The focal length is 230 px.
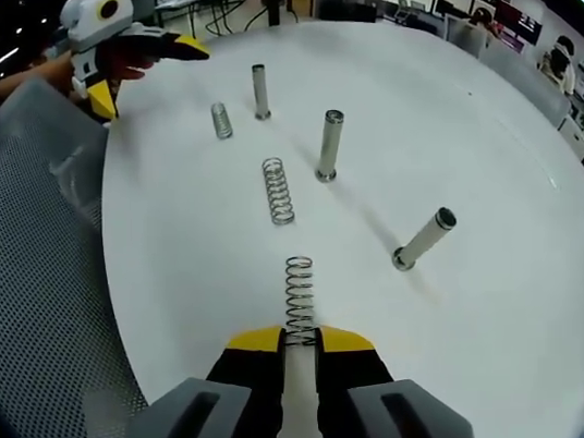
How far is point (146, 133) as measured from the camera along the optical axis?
226 mm

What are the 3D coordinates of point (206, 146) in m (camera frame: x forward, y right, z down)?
(0.203, -0.082, -0.070)

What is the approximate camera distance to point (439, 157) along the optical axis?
0.196 metres

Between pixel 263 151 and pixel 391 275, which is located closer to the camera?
pixel 391 275

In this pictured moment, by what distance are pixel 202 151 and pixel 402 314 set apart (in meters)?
0.210

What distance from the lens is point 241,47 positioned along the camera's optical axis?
373 millimetres

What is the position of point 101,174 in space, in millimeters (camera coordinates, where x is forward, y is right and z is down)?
(209, -234, -57)

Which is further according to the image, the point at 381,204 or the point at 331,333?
the point at 381,204

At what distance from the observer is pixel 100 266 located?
0.516ft

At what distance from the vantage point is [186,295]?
13.2 cm

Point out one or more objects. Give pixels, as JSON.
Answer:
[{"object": "little wire spring", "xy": [300, 291]}]

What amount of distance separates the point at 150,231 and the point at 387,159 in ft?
0.685

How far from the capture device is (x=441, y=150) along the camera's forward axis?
202 millimetres

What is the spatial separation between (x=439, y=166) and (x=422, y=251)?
0.123m

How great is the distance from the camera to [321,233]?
154 millimetres

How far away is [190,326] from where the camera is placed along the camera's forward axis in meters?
0.122

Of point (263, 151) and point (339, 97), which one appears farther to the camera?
point (339, 97)

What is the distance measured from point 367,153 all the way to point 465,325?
16.4 centimetres
